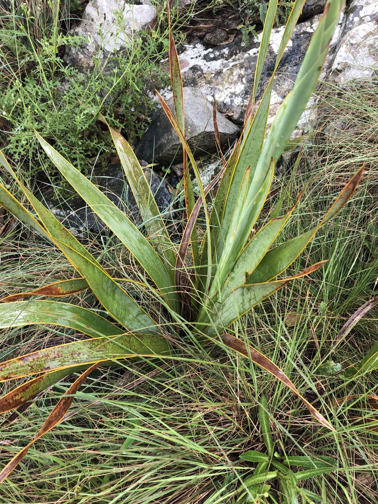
What does the strap-shaped leaf at (181, 125) measure lengthwise, in mm? Roughly is fine.
537 mm
Which is at a greater distance from the camera, the granite rock at (194, 131) or the orange dried leaf blade at (272, 370)?
The granite rock
I'd like the distance from the camera to the strap-shaped leaf at (181, 125). Answer in mm. Roughly is fine.
769 mm
